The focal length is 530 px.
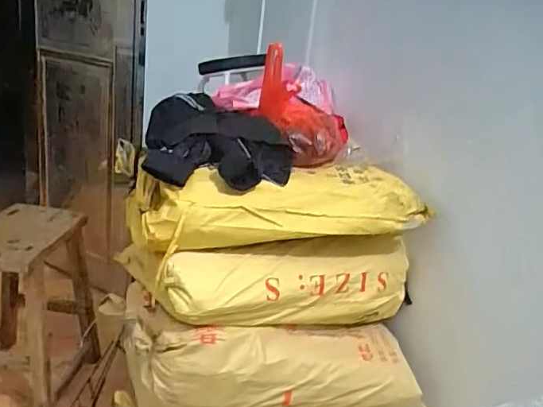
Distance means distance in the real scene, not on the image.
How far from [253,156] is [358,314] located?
1.548 ft

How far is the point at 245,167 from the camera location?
1118 mm

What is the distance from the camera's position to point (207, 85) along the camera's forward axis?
7.246 ft

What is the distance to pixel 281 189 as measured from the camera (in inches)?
44.72

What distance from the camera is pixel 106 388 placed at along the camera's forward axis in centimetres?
173.1

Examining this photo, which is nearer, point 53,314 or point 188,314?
point 188,314

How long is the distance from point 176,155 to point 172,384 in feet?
1.531

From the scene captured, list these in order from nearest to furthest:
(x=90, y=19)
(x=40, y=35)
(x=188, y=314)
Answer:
1. (x=188, y=314)
2. (x=90, y=19)
3. (x=40, y=35)

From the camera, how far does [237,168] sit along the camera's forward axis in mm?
1112

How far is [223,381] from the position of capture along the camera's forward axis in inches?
43.00

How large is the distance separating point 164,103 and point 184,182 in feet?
0.934

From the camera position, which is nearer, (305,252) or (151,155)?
(151,155)

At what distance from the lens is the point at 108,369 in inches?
71.66

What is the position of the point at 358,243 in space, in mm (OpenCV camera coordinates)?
(209, 97, 1274)

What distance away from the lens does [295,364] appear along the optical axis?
1.147m

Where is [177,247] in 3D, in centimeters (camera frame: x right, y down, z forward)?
(-18.8, 8.9, 106.2)

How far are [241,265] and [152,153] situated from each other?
0.965 ft

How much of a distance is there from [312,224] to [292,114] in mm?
332

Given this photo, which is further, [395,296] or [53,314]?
[53,314]

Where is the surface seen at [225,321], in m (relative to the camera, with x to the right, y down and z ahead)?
(-0.094, 0.242, 1.084)

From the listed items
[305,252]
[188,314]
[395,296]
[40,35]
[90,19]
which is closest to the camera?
[188,314]

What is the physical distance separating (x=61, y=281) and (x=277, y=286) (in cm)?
164.5

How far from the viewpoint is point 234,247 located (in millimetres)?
1123
